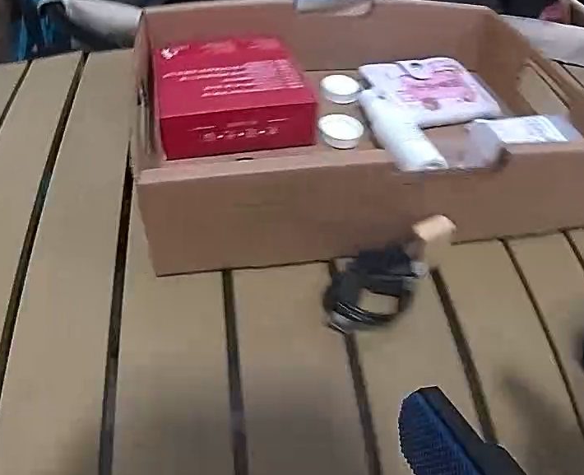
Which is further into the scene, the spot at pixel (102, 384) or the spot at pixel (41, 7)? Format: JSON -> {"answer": "spot at pixel (41, 7)"}
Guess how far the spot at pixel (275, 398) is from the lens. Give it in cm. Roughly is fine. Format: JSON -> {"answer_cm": 23}
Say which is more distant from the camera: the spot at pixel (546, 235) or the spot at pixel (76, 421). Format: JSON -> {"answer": "spot at pixel (546, 235)"}
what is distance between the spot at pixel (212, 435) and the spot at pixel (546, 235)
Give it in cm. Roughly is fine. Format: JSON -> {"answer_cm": 25}
